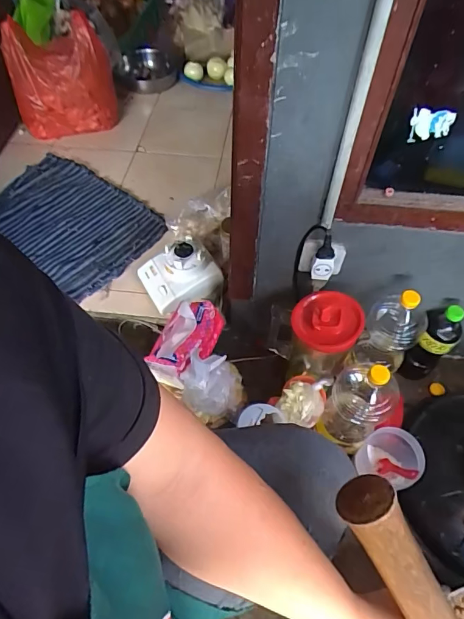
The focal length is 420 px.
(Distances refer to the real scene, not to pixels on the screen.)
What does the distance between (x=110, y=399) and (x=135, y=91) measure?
55.68 inches

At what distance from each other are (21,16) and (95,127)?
1.152 ft

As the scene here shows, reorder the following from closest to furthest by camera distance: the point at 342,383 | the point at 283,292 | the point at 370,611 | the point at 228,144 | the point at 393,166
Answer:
the point at 370,611 < the point at 393,166 < the point at 342,383 < the point at 283,292 < the point at 228,144

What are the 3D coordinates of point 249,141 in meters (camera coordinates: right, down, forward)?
(0.025, -0.236, 0.583)

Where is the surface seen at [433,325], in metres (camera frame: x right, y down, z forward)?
(0.401, 0.032, 0.825)

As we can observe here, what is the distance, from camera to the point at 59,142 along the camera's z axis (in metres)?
1.323

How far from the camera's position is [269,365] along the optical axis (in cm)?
95.0

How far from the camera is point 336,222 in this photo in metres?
0.693

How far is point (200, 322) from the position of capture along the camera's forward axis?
872 mm

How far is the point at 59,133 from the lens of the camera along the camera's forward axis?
51.73 inches

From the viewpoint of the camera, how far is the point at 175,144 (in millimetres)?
1315

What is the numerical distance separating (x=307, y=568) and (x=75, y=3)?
1662 millimetres

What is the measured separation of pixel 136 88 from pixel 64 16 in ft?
0.902

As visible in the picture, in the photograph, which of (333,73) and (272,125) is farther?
(272,125)

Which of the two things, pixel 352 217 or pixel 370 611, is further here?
pixel 352 217

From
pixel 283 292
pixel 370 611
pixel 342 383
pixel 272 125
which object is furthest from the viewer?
pixel 283 292

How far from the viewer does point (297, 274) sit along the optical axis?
0.798 metres

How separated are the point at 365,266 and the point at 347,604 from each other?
538 mm

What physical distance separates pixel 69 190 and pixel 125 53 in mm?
586

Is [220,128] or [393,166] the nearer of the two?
[393,166]

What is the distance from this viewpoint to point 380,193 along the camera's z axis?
65.9 centimetres

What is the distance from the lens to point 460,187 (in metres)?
0.647

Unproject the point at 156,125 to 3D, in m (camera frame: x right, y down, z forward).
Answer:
(-0.243, -0.596, 1.343)
